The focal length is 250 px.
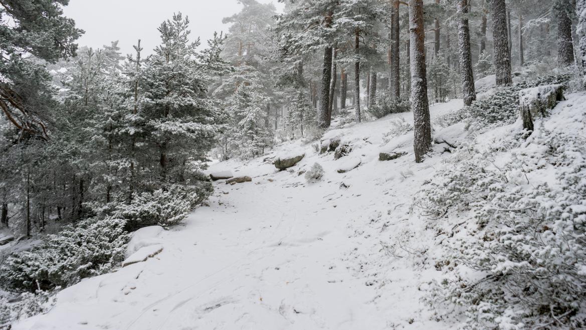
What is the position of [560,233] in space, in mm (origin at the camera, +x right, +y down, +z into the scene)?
(2360, 604, 2227)

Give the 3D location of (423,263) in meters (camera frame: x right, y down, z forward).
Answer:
(1.97, 1.48, 3.82)

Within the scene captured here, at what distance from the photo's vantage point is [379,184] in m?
7.95

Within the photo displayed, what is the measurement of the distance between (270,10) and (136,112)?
34.4 metres

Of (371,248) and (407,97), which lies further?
(407,97)

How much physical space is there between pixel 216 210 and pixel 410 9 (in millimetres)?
9350

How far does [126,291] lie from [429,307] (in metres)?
4.75

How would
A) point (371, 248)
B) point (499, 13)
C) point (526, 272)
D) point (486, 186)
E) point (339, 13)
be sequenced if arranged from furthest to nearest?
point (339, 13) → point (499, 13) → point (371, 248) → point (486, 186) → point (526, 272)

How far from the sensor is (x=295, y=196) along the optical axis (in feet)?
34.4

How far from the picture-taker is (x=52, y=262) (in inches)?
223

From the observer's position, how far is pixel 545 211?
246 centimetres

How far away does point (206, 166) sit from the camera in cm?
998

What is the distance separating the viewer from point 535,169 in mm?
3408

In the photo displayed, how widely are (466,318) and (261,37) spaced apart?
2905 centimetres

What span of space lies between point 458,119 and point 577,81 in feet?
13.2

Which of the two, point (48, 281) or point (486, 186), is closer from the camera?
point (486, 186)

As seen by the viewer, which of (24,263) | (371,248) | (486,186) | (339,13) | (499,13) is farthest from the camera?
(339,13)

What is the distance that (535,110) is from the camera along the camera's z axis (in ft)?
15.2

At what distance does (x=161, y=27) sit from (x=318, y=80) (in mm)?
26703

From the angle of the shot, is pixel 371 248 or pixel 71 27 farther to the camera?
pixel 71 27

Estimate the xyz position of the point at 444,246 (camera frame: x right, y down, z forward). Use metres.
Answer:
(2.21, 1.20, 3.68)

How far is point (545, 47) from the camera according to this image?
29875mm

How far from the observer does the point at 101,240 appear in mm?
6199
